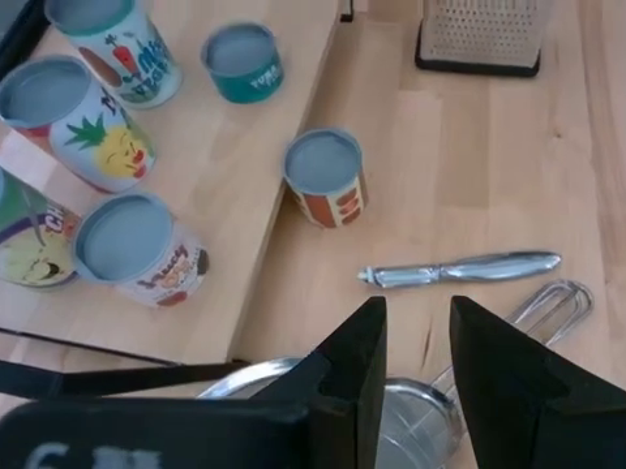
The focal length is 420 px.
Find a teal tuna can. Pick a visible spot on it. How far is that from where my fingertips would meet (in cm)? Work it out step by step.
Where the fingertips would meet: pixel (416, 313), depth ≈ 11.0 cm
Teal tuna can: pixel (240, 57), depth ≈ 36.4 cm
Ahead = object depth − fingertip depth = 36.4 − 11.0 = 25.4 cm
Right of the fingertips ≈ -12.8 cm
Down from the fingertips ≈ -17.6 cm
Straight-line distance = √(ahead² + right² + down²) = √(25.4² + (-12.8)² + (-17.6)²) = 33.4 cm
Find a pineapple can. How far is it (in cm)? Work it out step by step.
Pixel: (52, 102)
Edge pixels: (53, 155), (103, 88)
Size in the image = √((103 − 53)² + (155 − 88)²) = 84 px
Actual size ≈ 5.7 cm
Depth = focal length × actual size ÷ size in the image = 420 × 5.7 ÷ 84 = 28.5 cm
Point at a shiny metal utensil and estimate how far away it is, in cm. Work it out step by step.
Pixel: (510, 266)
Edge pixels: (366, 281), (559, 260)
Size in the image = √((559 − 366)² + (281 − 260)²) = 194 px
Actual size ≈ 15.8 cm
Depth = focal length × actual size ÷ size in the image = 420 × 15.8 ÷ 194 = 34.2 cm
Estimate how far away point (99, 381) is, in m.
0.305
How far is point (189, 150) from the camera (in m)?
0.358
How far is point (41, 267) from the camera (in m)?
0.284
